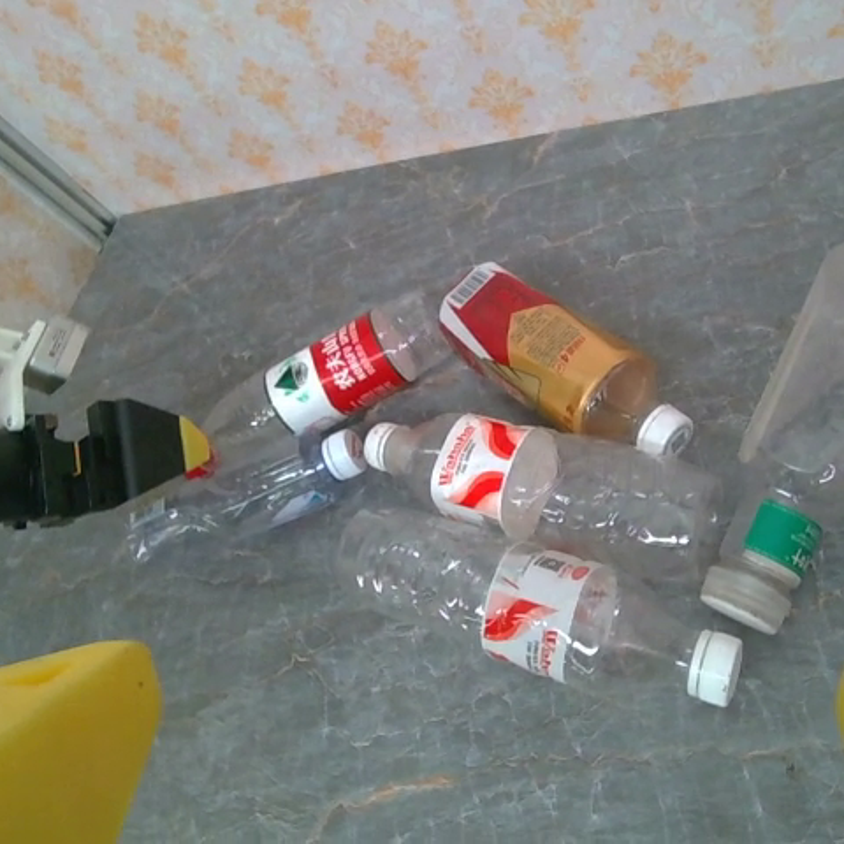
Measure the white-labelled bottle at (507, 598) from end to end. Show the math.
Actual span ≈ 22.1 cm
Endpoints: (342, 543), (737, 675)
Apparent span = √((737 - 342)² + (675 - 543)²) = 416 px
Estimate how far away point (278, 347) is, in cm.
60.0
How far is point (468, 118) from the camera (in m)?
0.61
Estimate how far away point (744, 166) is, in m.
0.50
